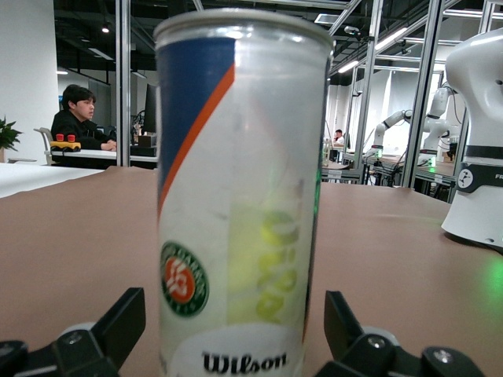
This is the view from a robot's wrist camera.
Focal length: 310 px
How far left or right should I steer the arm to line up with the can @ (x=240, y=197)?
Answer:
0.2 inches to the right
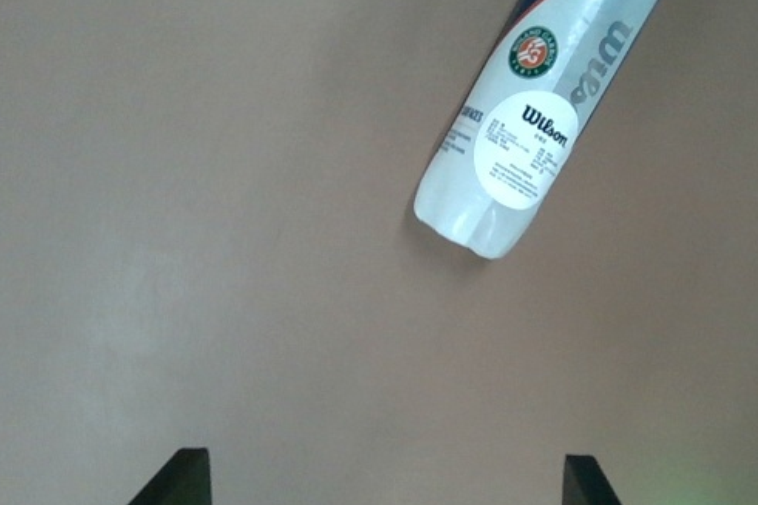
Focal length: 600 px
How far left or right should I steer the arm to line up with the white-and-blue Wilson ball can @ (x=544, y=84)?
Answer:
3.1 inches to the right
